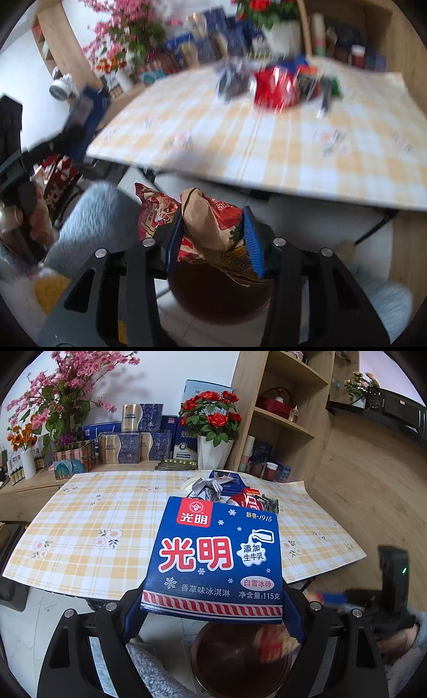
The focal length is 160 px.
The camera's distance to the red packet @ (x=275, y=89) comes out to 286 millimeters.
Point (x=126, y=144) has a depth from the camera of 392 millimeters.
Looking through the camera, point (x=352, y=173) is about 168 millimeters away.
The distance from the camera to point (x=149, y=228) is 147 millimeters.
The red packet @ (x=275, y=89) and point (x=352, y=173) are 215 millimeters apart.
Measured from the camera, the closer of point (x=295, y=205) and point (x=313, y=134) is point (x=313, y=134).
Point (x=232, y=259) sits 112 millimeters from the camera.
